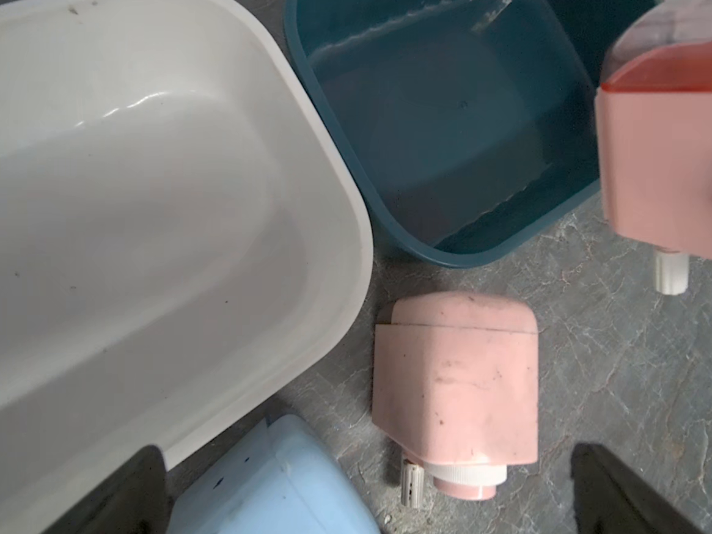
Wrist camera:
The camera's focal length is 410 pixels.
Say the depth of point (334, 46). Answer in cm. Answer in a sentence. Point (334, 46) is at a depth of 25 cm.
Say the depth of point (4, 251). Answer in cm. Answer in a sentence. Point (4, 251) is at a depth of 19 cm.
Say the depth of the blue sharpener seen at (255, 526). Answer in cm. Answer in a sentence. The blue sharpener seen at (255, 526) is at a depth of 14 cm.
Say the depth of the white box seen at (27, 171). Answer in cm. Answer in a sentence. The white box seen at (27, 171) is at a depth of 19 cm.
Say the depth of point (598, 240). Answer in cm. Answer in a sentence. Point (598, 240) is at a depth of 30 cm.
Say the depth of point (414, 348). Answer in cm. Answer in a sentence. Point (414, 348) is at a depth of 18 cm.
